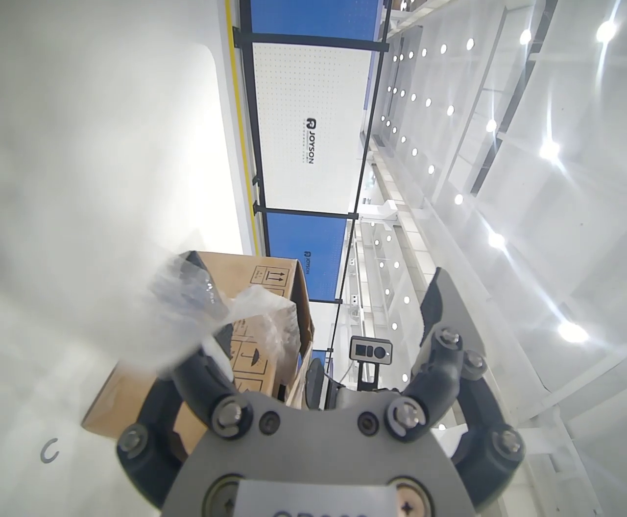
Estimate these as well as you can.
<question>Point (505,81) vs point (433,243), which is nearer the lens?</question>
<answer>Pretty sure it's point (505,81).</answer>
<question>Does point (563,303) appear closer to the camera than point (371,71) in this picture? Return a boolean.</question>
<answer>false</answer>
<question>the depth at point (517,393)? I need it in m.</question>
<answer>I'd say 5.57 metres.</answer>
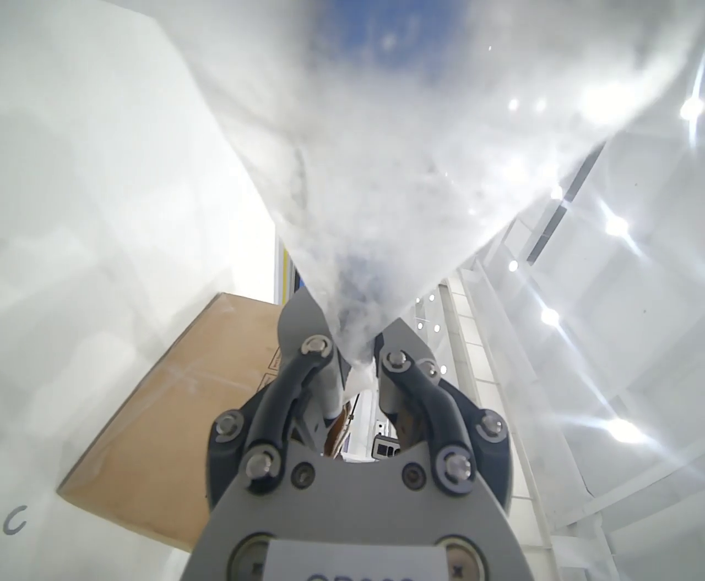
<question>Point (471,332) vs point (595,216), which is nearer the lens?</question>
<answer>Pretty sure it's point (595,216).</answer>
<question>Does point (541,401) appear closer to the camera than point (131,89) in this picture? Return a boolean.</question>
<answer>false</answer>
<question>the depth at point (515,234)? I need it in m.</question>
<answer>I'd say 7.63 metres.</answer>
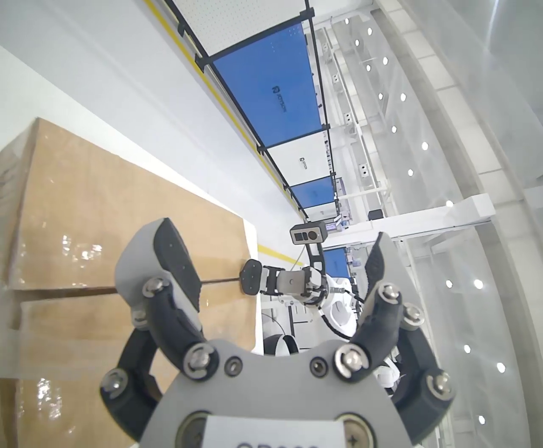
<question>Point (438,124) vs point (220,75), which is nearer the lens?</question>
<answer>Pretty sure it's point (220,75).</answer>
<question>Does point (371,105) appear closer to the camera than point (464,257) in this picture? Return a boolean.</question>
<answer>false</answer>
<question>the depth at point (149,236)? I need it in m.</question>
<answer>I'd say 0.08 metres.</answer>
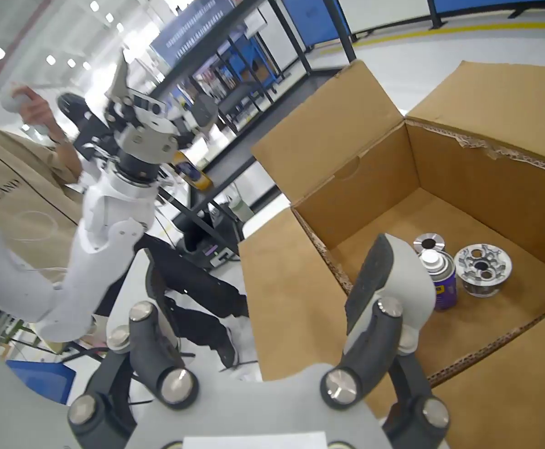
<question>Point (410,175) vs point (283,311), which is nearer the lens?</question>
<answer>Pretty sure it's point (283,311).</answer>
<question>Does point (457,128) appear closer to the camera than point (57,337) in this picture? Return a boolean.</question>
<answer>true</answer>
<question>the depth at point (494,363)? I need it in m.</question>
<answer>I'd say 0.15 metres.</answer>
